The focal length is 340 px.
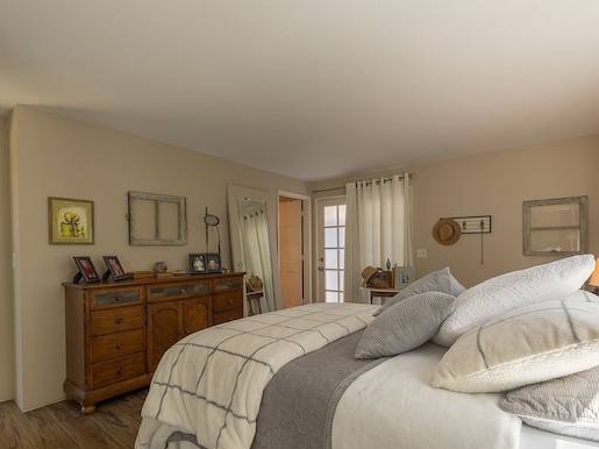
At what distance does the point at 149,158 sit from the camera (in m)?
3.29

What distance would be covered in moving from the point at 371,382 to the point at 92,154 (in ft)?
9.58

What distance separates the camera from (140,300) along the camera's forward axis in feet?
8.83

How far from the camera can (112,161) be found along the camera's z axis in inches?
118

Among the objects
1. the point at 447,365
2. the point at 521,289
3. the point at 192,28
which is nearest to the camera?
the point at 447,365

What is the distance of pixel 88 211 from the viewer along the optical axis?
281cm

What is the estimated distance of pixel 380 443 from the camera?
994mm

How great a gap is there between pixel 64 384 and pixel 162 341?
790 mm

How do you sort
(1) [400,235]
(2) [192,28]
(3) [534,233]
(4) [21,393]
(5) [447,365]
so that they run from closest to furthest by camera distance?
(5) [447,365] < (2) [192,28] < (4) [21,393] < (3) [534,233] < (1) [400,235]

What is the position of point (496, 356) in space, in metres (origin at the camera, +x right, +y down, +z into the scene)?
(0.56, 0.38, 1.00)

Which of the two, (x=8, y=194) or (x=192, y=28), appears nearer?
(x=192, y=28)

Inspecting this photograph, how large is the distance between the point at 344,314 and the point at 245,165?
2.80m

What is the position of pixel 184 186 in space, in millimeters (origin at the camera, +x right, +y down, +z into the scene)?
(-1270, -412, 3613)

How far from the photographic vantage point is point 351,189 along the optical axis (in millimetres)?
4949

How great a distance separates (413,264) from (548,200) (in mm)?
1566

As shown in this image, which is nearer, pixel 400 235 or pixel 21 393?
pixel 21 393

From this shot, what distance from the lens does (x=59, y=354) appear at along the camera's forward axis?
8.50 feet

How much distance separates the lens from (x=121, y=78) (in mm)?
2099

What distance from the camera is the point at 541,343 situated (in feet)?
3.14

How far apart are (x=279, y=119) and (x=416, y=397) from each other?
7.74 feet

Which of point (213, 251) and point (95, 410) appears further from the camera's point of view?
point (213, 251)

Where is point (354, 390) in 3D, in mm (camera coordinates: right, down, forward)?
(178, 549, 1114)

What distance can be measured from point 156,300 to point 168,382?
56.0 inches
